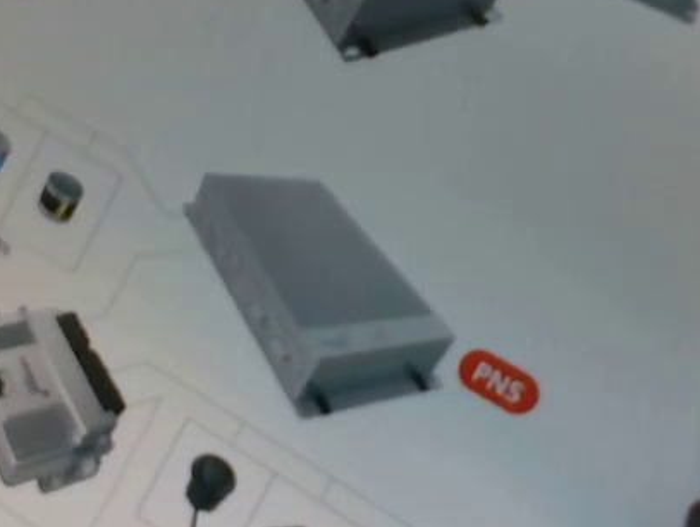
How long would a straight line from the spot at pixel (217, 484) to the spot at pixel (313, 19) be?
a: 68 mm
b: 109 mm
c: 281 mm
d: 175 mm
a: 68 mm
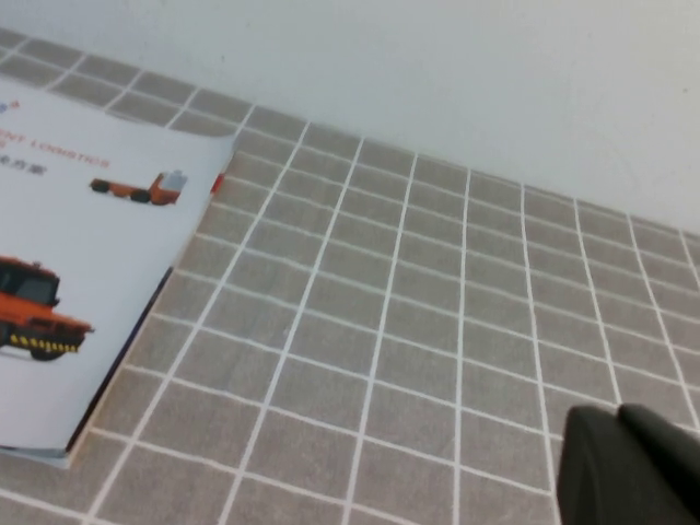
How long would a straight line from the spot at pixel (154, 89) to the spot at pixel (327, 478) be?
a: 379 mm
b: 621 mm
a: 379 mm
